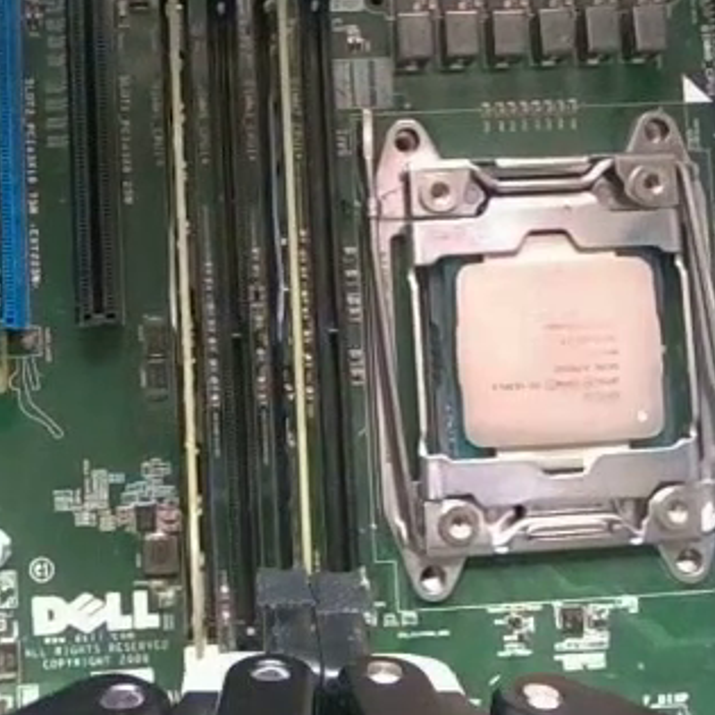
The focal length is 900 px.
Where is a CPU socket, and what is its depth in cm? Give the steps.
Location: (557, 407)
Edges: (539, 159), (566, 548)
Apparent span = sqrt((566 - 539)^2 + (548 - 159)^2) = 390 px
Physical span ≈ 8.3 cm
Depth = focal length * physical span / apparent span = 900 * 8.3 / 390 = 19.2 cm
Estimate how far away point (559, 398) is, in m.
0.19
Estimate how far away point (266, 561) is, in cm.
18.7
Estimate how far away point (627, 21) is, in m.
0.20
